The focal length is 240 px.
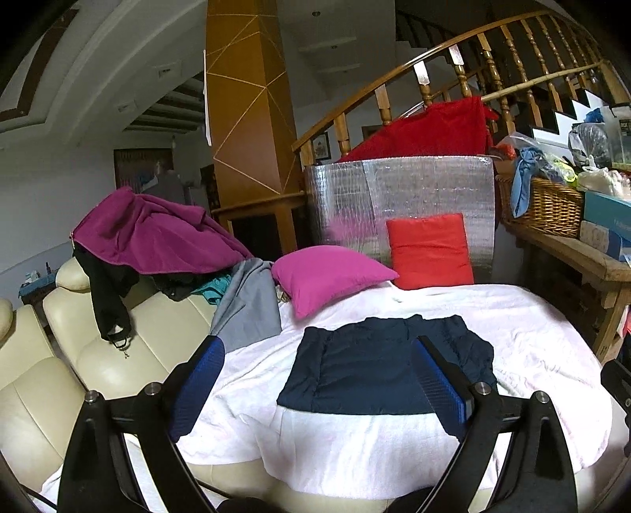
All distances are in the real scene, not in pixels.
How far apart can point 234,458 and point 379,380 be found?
0.35 m

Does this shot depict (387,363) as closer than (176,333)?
Yes

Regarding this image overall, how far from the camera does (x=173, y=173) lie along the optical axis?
3648 millimetres

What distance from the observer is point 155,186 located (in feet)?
11.43

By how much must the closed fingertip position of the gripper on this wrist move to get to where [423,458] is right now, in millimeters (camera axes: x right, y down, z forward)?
(194, 301, 169)

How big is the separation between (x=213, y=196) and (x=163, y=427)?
5357 mm

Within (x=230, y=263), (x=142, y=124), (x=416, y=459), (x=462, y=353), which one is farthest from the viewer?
(x=142, y=124)

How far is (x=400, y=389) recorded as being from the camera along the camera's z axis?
41.7 cm

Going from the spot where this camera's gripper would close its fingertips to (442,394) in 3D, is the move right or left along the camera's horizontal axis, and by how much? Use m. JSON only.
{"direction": "right", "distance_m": 0.050}

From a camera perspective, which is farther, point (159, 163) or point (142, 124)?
point (159, 163)

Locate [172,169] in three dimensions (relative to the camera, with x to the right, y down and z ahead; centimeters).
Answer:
(-282.6, -200.9, 390.1)

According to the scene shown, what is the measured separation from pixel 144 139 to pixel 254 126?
3.92m

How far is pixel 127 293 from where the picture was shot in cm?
58.9

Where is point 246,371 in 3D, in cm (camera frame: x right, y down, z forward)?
(-19.5, 28.8, 62.7)

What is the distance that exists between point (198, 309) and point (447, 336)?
2.610 feet

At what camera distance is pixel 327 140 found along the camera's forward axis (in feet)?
13.71

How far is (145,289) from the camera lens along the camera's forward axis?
27.56 inches

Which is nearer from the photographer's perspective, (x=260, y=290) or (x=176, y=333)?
(x=176, y=333)

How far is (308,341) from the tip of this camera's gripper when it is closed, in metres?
0.53

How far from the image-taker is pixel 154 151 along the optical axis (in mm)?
3480

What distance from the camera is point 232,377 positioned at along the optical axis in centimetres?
60.2

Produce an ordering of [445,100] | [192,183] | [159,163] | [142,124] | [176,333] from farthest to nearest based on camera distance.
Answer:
[192,183] > [159,163] > [142,124] > [445,100] > [176,333]

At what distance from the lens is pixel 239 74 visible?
909 mm

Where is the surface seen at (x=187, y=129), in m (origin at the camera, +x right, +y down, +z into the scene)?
(-2.606, -2.889, 3.837)

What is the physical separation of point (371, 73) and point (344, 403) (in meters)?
4.54

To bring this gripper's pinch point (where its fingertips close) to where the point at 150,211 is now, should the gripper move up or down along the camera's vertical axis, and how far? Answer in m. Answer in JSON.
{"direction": "up", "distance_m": 0.241}

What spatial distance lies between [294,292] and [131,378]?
58.6 cm
